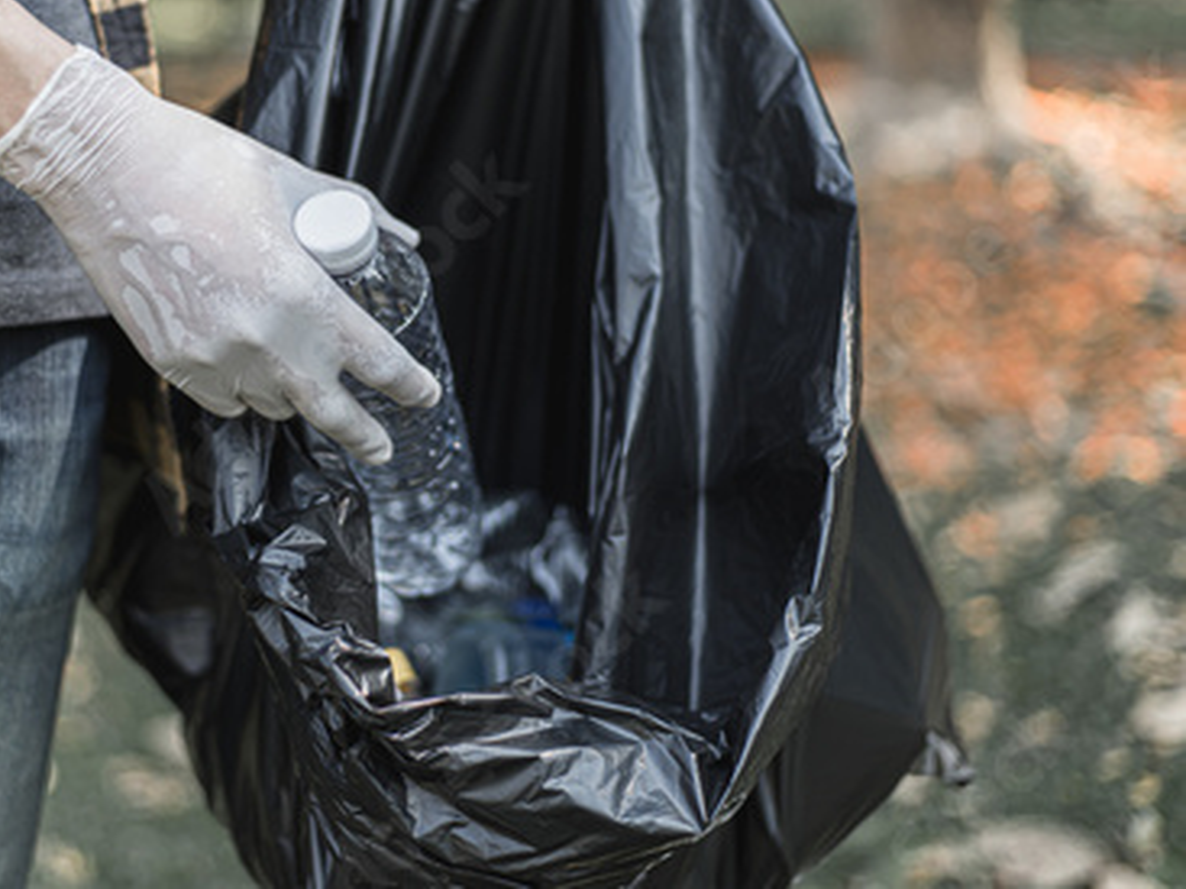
what depth is the latex glove located at (x=205, y=253) at
A: 50.3 centimetres
B: 82.8 centimetres
Answer: B: 82.8 centimetres
Is the latex glove located at (x=205, y=253) more than 6.1 centimetres wide, edge to edge?
A: Yes
B: No
Answer: A: Yes
How far is the crumpled bottle located at (x=421, y=438) from the latex glove located at (x=205, y=253)?
A: 21.6 centimetres
B: 43.3 centimetres
Answer: A: 21.6 centimetres
